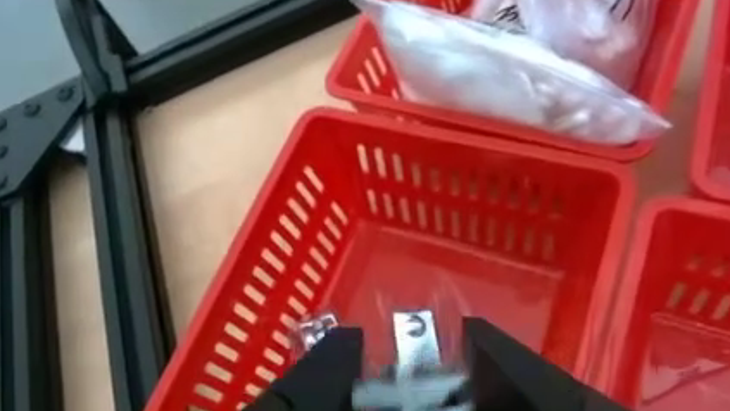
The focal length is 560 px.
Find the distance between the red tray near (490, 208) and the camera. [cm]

Approximately 19.9cm

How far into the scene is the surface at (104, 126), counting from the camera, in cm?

Approximately 28.6cm

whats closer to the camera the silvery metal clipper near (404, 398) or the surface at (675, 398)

The silvery metal clipper near (404, 398)

